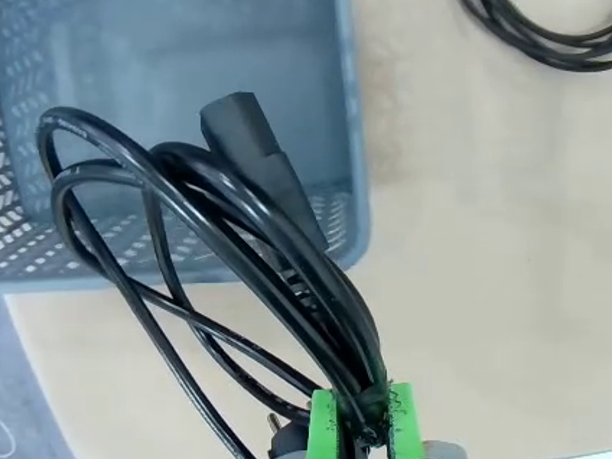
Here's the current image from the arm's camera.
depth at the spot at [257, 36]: 34 cm
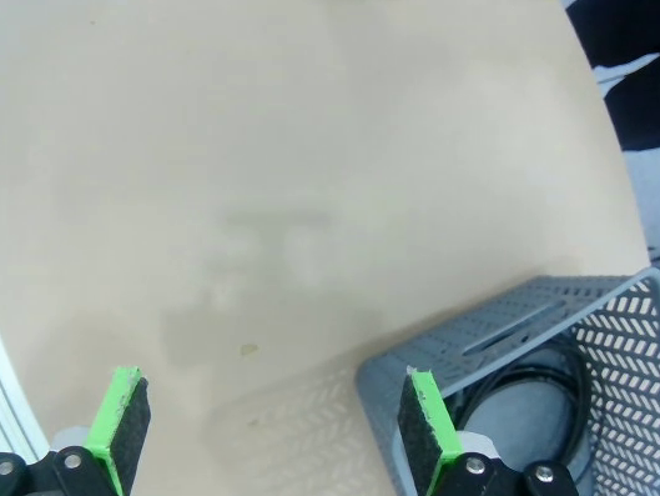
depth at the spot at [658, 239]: 143 cm
